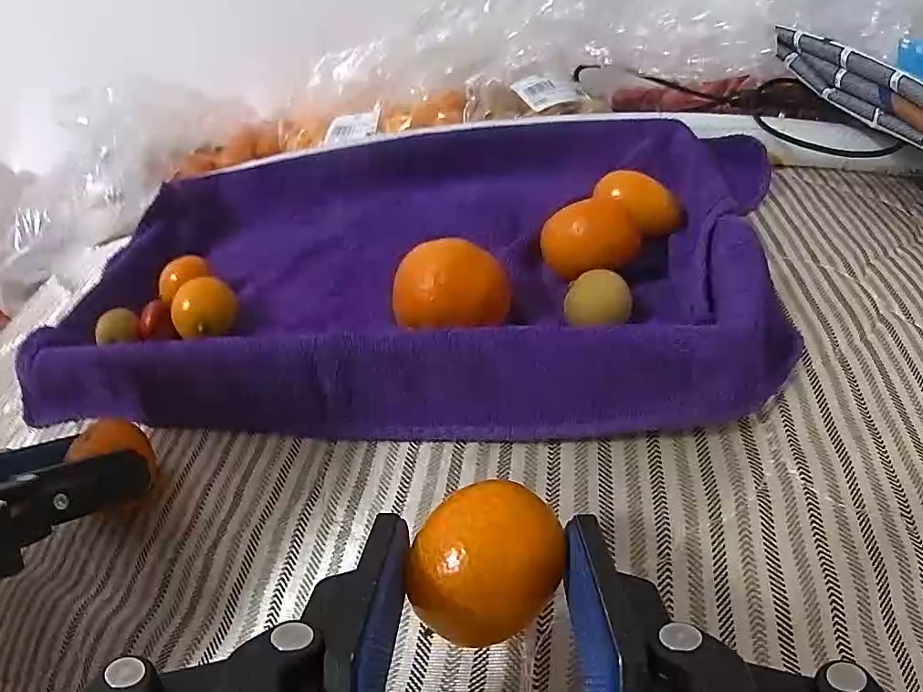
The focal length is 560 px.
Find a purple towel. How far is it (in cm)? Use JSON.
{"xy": [309, 237], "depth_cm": 31.8}
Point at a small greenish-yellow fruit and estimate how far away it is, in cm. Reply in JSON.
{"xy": [599, 299], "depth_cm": 19.3}
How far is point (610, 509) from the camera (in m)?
0.158
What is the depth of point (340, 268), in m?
0.280
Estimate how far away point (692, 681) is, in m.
0.067
